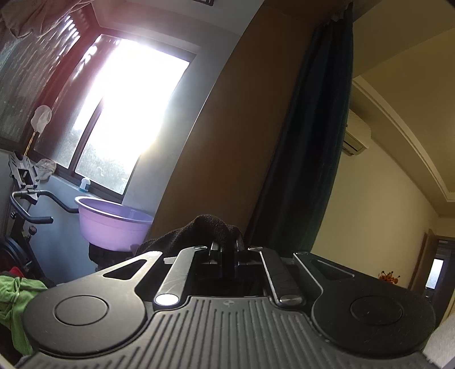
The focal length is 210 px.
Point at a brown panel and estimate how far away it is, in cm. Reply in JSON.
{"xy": [227, 142], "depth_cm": 73.0}
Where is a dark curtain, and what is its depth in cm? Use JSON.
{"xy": [306, 142], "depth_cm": 68.2}
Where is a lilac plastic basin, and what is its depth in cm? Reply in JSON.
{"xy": [114, 224], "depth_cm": 77.9}
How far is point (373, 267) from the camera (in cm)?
169.1
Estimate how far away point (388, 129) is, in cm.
146.4
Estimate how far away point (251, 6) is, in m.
1.035
